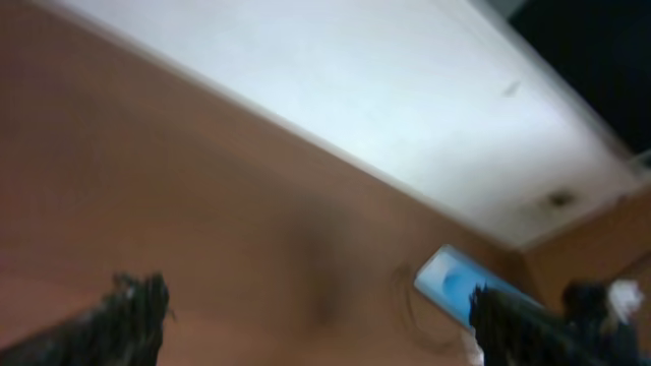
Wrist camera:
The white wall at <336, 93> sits 25.2 in from the camera.
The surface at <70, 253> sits 13.2 in from the camera.
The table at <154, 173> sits 17.6 in from the camera.
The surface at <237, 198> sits 20.1 in from the camera.
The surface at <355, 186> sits 28.9 in from the camera.
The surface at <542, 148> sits 29.8 in from the camera.
